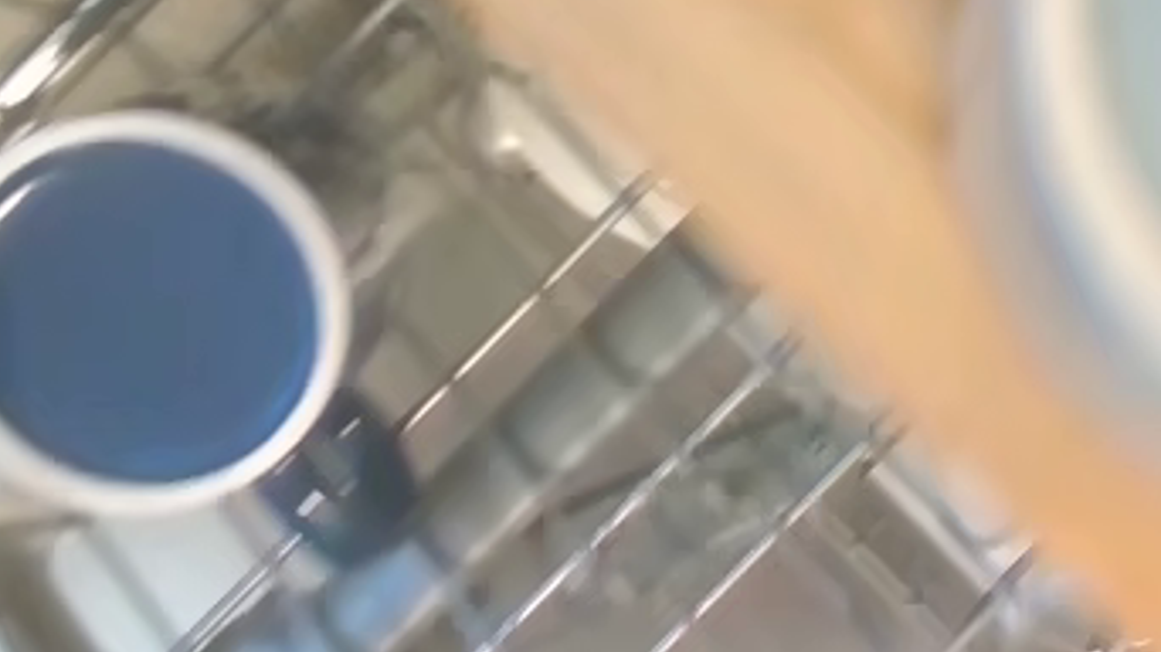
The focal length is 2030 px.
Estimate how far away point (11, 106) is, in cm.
52.1
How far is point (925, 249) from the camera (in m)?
0.222
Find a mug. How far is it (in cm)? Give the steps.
Location: (130, 286)
Endpoints: (141, 516), (220, 130)
Apparent size = √((220 - 141)² + (516 - 130)²) = 394 px
Actual size ≈ 8.2 cm
Distance from the camera = focal length × actual size / apparent size = 2030 × 8.2 / 394 = 42.2 cm
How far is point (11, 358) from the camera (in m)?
0.424
